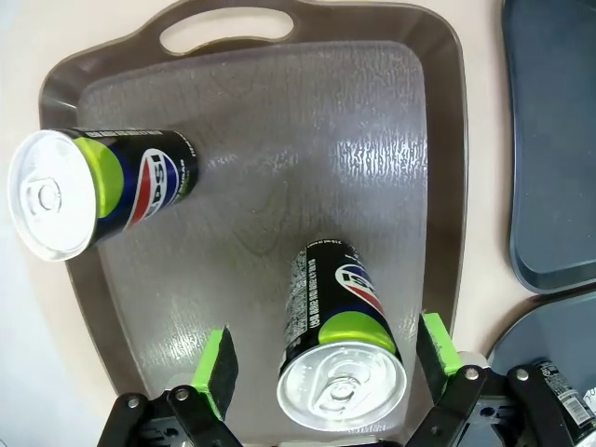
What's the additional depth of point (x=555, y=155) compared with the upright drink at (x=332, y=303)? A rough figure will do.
My estimate is 62 mm.
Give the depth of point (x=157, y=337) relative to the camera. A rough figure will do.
I'd say 260 mm.
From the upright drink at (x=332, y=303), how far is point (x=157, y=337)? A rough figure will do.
They're about 188 mm apart.
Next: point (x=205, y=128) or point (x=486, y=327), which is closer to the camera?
Looks like point (x=205, y=128).
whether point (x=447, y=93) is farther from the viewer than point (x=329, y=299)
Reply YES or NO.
YES.
